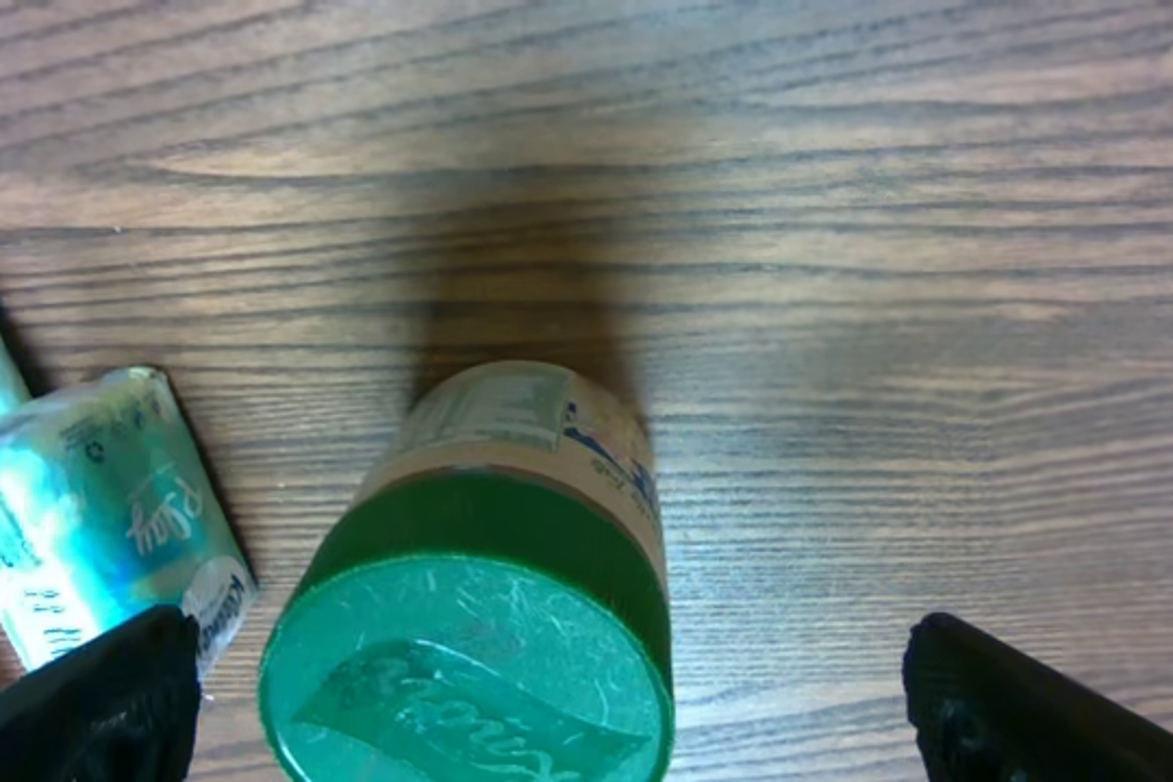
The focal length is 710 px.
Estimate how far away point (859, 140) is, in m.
0.15
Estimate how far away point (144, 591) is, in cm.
15.7
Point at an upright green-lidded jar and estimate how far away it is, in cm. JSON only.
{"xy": [478, 650], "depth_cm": 10.0}
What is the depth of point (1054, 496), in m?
0.18
